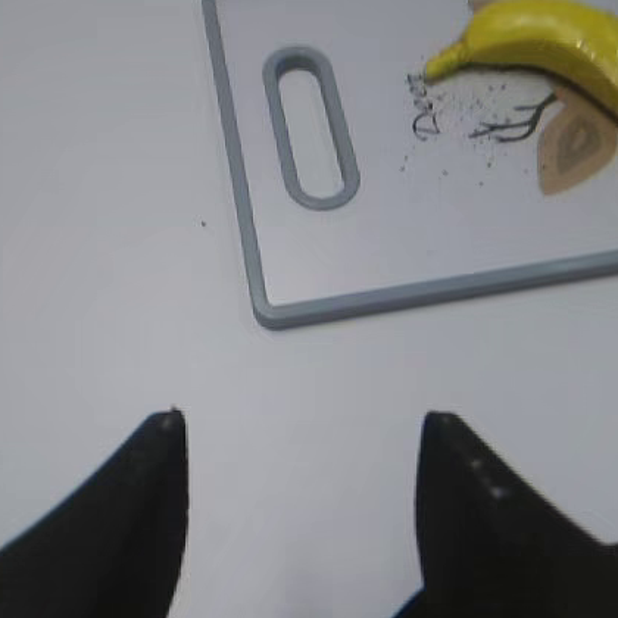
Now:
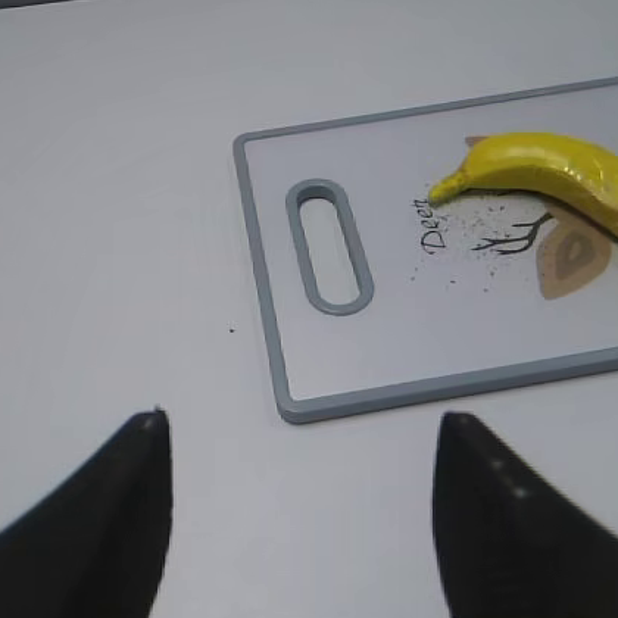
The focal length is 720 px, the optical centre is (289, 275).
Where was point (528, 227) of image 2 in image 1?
[531, 111]
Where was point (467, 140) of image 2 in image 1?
[470, 3]
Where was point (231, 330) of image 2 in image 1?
[202, 223]
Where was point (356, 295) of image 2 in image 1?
[340, 186]
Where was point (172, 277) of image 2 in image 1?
[136, 160]
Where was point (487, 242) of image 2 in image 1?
[485, 127]
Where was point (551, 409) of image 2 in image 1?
[541, 316]
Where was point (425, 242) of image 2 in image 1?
[418, 126]
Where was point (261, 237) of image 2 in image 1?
[234, 116]
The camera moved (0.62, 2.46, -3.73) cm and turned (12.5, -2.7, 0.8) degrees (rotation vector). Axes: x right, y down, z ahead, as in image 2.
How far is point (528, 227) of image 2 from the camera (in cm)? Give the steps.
Same point in image 1: (531, 111)
Lens distortion: small
With the camera's turn undone = (531, 111) rotated by (-12.5, 2.7, -0.8) degrees = (561, 266)
Shift in y = 266 - 227 = 39 px
Pixels from centre = 266 - 275 = -9 px
Depth = (focal length * move down - pixels from centre * move ahead) / shift = (720 * 2.46 - (-9) * (-3.73)) / 39 = (1771.2 - 33.57) / 39 = 1737.63 / 39 = 44.6 cm
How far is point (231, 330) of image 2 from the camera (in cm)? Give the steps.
Same point in image 1: (202, 223)
Lens distortion: small
With the camera's turn undone = (202, 223) rotated by (-12.5, 2.7, -0.8) degrees = (236, 382)
Shift in y = 382 - 330 = 52 px
Pixels from centre = 382 - 275 = 107 px
Depth = (focal length * move down - pixels from centre * move ahead) / shift = (720 * 2.46 - 107 * (-3.73)) / 52 = (1771.2 - (-399.11)) / 52 = 2170.31 / 52 = 41.7 cm
